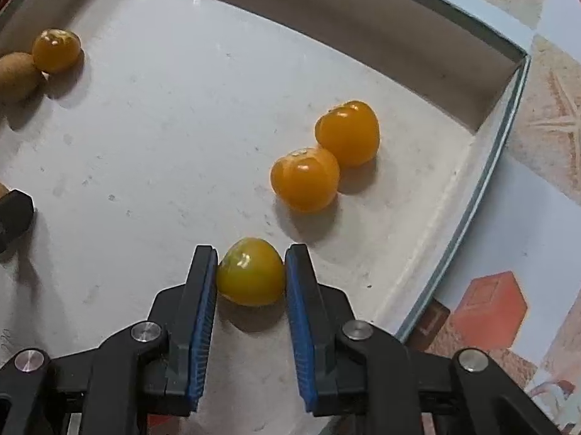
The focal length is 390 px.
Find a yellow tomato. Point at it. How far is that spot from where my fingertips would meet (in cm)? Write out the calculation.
Where the fingertips would meet: pixel (251, 267), depth ≈ 12.9 cm
Yellow tomato: pixel (305, 178), depth ≈ 11.9 cm
Forward = object depth − fingertip depth = 11.9 − 12.9 = -1.0 cm
Right of the fingertips ≈ 1.7 cm
Down from the fingertips ≈ -3.1 cm
Total distance = √(forward² + right² + down²) = √((-1.0)² + 1.7² + (-3.1)²) = 3.7 cm
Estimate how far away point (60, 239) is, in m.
0.15
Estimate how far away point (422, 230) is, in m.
0.12
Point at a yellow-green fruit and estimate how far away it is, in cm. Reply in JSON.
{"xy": [252, 271], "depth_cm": 10.9}
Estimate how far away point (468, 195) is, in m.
0.10
